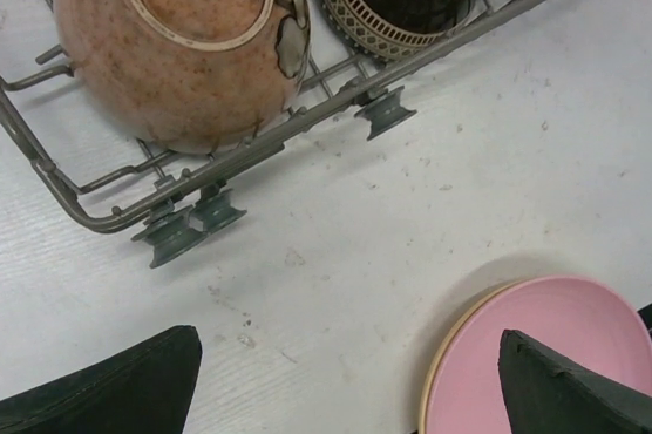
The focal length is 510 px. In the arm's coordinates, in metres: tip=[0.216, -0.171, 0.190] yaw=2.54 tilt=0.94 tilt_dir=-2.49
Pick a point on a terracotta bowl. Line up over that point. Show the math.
Terracotta bowl: at (187, 58)
Spot straight below the gripper: (245, 305)
Error right in the image ≈ -0.040 m
Error up in the image ≈ 0.115 m
Image right, in the arm's axes = (cos(yaw), sin(yaw)) = (cos(2.54), sin(2.54)) = (-0.824, 0.566)
Image up, in the arm's axes = (-sin(yaw), cos(yaw)) = (-0.566, -0.824)
Move = error right × image right + error up × image up = -0.040 × (-0.824, 0.566) + 0.115 × (-0.566, -0.824) = (-0.032, -0.117) m
Goal = tip + move = (0.216, -0.171) + (-0.032, -0.117) = (0.184, -0.288) m
Distance to move = √((-0.032)² + (-0.117)²) = 0.121 m
Lined up already (within 0.02 m)? 0.121 ≥ 0.02, so no
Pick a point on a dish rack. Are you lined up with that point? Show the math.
Dish rack: at (180, 222)
Spot straight below the gripper: (245, 305)
Error right in the image ≈ -0.043 m
Error up in the image ≈ 0.041 m
Image right, in the arm's axes = (cos(yaw), sin(yaw)) = (cos(2.54), sin(2.54)) = (-0.824, 0.566)
Image up, in the arm's axes = (-sin(yaw), cos(yaw)) = (-0.566, -0.824)
Move = error right × image right + error up × image up = -0.043 × (-0.824, 0.566) + 0.041 × (-0.566, -0.824) = (0.012, -0.058) m
Goal = tip + move = (0.216, -0.171) + (0.012, -0.058) = (0.228, -0.229) m
Distance to move = √(0.012² + (-0.058)²) = 0.059 m
Lined up (within 0.02 m)? 0.059 ≥ 0.02, so no
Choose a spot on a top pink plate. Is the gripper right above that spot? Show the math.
Top pink plate: at (566, 310)
Spot straight below the gripper: (245, 305)
Error right in the image ≈ 0.233 m
Error up in the image ≈ -0.006 m
Image right, in the arm's axes = (cos(yaw), sin(yaw)) = (cos(2.54), sin(2.54)) = (-0.824, 0.566)
Image up, in the arm's axes = (-sin(yaw), cos(yaw)) = (-0.566, -0.824)
Move = error right × image right + error up × image up = 0.233 × (-0.824, 0.566) + (-0.006) × (-0.566, -0.824) = (-0.189, 0.137) m
Goal = tip + move = (0.216, -0.171) + (-0.189, 0.137) = (0.027, -0.034) m
Distance to move = √((-0.189)² + 0.137²) = 0.233 m
Lined up (within 0.02 m)? 0.233 ≥ 0.02, so no
